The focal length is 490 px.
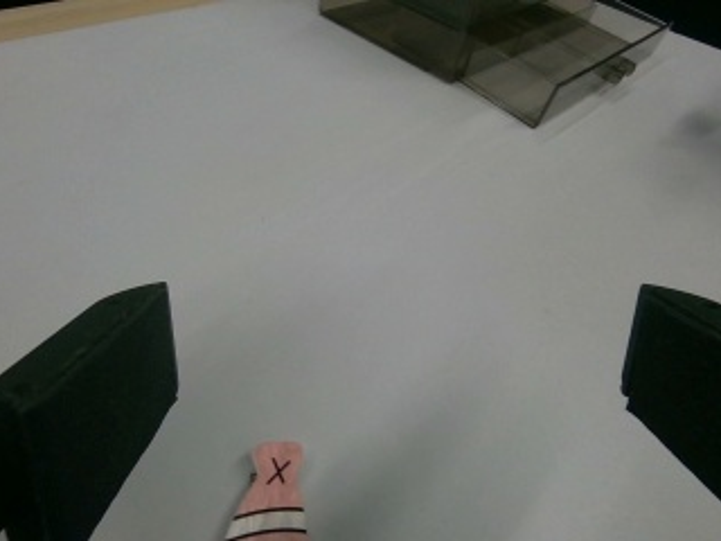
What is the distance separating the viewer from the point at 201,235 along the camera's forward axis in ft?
0.693

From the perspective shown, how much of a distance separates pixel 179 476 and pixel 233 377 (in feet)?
0.118

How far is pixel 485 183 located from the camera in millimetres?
269

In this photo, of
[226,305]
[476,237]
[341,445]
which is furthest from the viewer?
[476,237]

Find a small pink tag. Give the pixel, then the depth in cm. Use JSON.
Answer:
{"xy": [273, 488], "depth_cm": 14.1}

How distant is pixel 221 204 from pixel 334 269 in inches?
2.49

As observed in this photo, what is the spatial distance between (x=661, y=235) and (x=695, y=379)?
220 mm

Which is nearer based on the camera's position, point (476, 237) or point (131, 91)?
point (476, 237)

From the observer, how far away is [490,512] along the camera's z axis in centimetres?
15.5

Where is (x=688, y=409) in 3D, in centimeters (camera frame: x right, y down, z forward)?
(5.2, 2.2, 7.8)

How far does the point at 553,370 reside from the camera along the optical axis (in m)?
0.194

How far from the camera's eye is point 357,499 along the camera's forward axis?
151mm

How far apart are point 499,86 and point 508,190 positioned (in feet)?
0.317

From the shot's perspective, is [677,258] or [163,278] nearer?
[163,278]

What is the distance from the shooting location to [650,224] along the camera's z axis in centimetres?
26.9

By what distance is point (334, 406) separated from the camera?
169 mm

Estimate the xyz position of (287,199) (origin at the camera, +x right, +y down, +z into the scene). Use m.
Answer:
(-0.035, -0.034, 0.235)

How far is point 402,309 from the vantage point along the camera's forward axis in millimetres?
202
